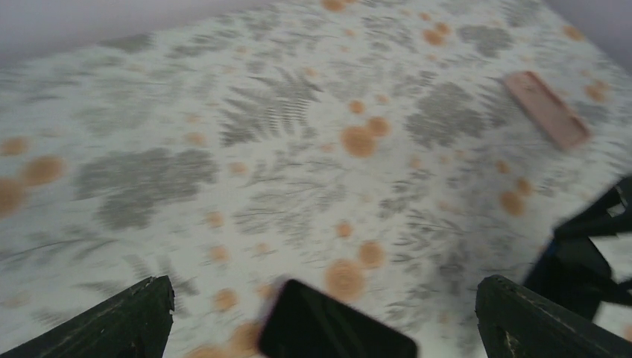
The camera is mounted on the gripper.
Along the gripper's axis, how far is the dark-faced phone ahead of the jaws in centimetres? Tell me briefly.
Roughly 13.5 cm ahead of the tips.

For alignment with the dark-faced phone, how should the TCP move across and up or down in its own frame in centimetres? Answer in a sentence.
The move is 0.6 cm to the left and 17.4 cm down.

